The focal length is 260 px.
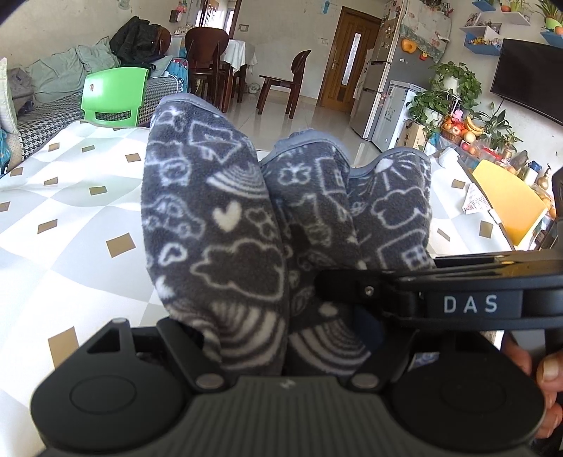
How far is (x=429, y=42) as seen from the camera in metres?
1.773

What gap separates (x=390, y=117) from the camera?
2097 mm

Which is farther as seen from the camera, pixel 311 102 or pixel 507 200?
pixel 311 102

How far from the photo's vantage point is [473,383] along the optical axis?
48 mm

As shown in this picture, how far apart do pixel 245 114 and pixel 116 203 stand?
2418 mm

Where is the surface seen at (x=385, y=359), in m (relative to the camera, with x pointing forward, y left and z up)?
(0.069, -0.029, -0.035)

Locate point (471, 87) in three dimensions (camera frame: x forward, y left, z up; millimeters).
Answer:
(1355, -1400, 1173)

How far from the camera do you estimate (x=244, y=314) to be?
99mm

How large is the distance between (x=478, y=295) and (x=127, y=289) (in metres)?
0.352

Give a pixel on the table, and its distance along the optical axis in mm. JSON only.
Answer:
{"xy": [70, 218], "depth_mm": 353}

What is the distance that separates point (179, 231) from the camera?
10.0 cm

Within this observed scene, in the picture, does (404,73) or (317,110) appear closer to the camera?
(404,73)

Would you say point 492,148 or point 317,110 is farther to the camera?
point 317,110

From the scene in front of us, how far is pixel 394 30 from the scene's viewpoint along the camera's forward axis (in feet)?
5.876

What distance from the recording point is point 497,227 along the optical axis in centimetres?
54.2

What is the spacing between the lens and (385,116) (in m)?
2.194

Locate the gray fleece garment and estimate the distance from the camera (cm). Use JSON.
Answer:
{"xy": [225, 211], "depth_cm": 10.8}

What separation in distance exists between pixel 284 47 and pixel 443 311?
4.788 meters

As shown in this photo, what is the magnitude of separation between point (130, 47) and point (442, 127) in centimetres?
245.9
